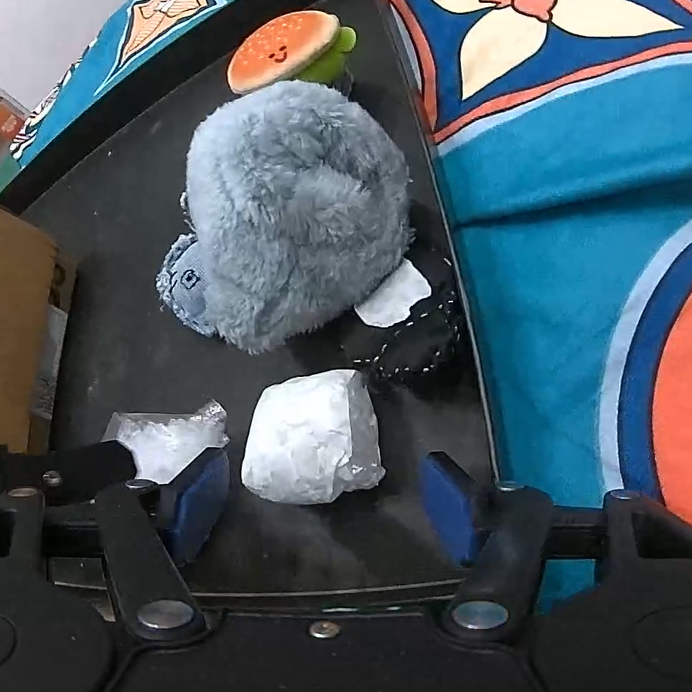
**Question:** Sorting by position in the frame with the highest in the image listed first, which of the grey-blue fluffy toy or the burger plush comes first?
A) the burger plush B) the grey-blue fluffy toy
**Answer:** A

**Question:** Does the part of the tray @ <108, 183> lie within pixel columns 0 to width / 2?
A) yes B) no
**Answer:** A

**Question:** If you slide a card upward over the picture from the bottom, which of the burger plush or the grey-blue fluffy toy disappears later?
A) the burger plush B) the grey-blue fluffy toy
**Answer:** A

